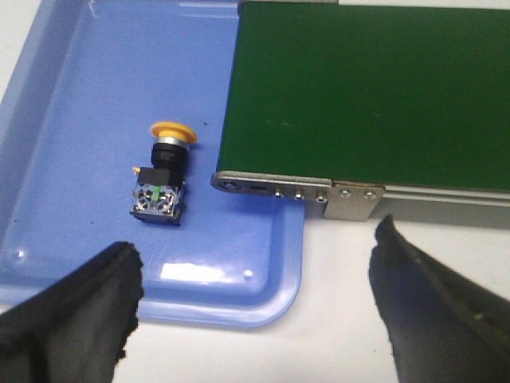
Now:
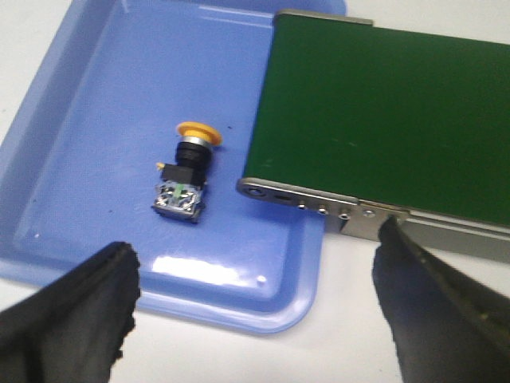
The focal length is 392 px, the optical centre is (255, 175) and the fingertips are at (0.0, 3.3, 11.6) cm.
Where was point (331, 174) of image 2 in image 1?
[303, 158]
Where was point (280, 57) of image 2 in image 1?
[245, 45]
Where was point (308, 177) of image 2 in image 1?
[282, 164]
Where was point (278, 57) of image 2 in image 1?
[244, 46]
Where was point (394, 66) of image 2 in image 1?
[362, 42]
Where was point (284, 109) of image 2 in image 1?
[253, 98]
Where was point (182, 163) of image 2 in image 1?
[158, 164]
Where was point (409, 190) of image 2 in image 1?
[383, 165]
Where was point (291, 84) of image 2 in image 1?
[258, 72]
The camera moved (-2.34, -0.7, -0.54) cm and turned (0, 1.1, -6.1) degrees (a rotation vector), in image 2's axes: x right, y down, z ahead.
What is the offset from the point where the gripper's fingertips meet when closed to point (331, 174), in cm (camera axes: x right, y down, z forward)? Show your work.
Match in image 1: (303, 158)
Lens distortion: small
Corrected for the turn = (303, 158) rotated by (0, -1.1, 6.1) degrees = (297, 163)
Disparity in x = 297 − 331 = -34 px
Pixels from centre = 297 − 255 = 42 px
Depth = (focal length × move right − pixels from centre × move ahead) / disparity = (392 × (-2.34) − 42 × (-0.54)) / (-34) = (-917.28 − (-22.68)) / (-34) = -894.6 / (-34) = 26.3 cm
Right of the camera = (x − centre x) × depth / focal length = (331 − 255) × 26.3 / 392 = 5.1 cm
Down from the camera = (y − centre y) × depth / focal length = (174 − 175) × 26.3 / 392 = -0.1 cm
Offset = (right, down, depth) − fingertips = (5.1, -0.1, 26.3) − (0.0, 3.3, 11.6) = (5.1, -3.4, 14.7) cm
Between the fingers? no
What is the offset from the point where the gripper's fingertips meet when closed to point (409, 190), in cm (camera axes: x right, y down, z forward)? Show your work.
Match in image 1: (383, 165)
Lens distortion: small
Corrected for the turn = (383, 165) rotated by (0, -1.1, 6.1) degrees = (375, 178)
Disparity in x = 375 − 409 = -34 px
Pixels from centre = 375 − 255 = 120 px
Depth = (focal length × move right − pixels from centre × move ahead) / disparity = (392 × (-2.34) − 120 × (-0.54)) / (-34) = (-917.28 − (-64.8)) / (-34) = -852.48 / (-34) = 25.1 cm
Right of the camera = (x − centre x) × depth / focal length = (409 − 255) × 25.1 / 392 = 9.9 cm
Down from the camera = (y − centre y) × depth / focal length = (190 − 175) × 25.1 / 392 = 1.0 cm
Offset = (right, down, depth) − fingertips = (9.9, 1.0, 25.1) − (0.0, 3.3, 11.6) = (9.9, -2.3, 13.5) cm
Between the fingers? no
